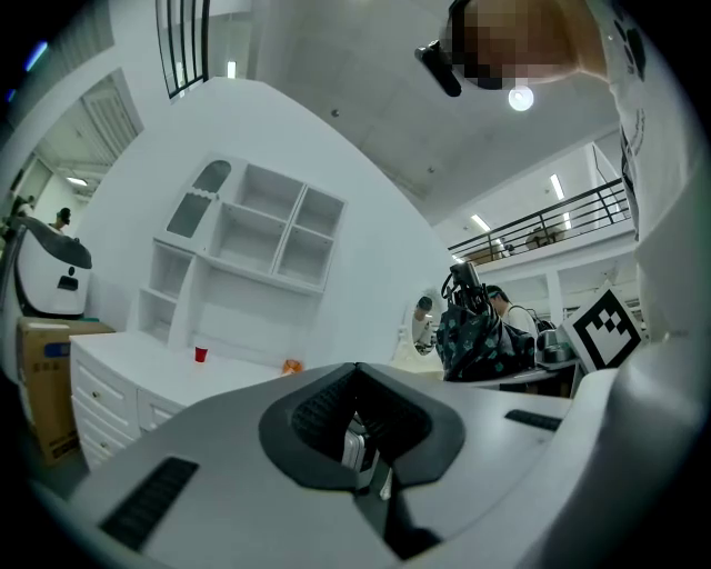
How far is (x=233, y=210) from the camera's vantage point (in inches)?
33.26

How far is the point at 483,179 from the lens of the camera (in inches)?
130.89

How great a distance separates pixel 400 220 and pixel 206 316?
1.848 m

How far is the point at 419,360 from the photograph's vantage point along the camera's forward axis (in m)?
1.401

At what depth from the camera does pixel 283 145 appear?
120.0cm

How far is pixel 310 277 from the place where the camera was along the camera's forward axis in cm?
117.4

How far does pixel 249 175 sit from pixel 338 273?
963 mm

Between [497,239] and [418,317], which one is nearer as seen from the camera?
[418,317]

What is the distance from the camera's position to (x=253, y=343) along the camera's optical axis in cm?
94.7

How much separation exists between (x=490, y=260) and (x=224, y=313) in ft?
15.938

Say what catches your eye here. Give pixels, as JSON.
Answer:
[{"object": "red cup", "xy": [201, 355]}, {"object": "umbrella", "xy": [480, 335]}]

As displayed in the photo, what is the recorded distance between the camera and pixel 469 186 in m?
3.738

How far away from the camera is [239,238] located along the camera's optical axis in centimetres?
100.2

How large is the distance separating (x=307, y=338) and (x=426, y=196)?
592.3cm

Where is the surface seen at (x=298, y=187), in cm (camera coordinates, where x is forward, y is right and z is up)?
(103.5, -38.4, 65.9)

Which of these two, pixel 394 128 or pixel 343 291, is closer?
pixel 343 291

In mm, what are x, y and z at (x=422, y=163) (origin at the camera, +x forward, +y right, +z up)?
(4059, 1979, 3439)

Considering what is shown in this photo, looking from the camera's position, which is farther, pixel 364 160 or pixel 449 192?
pixel 449 192
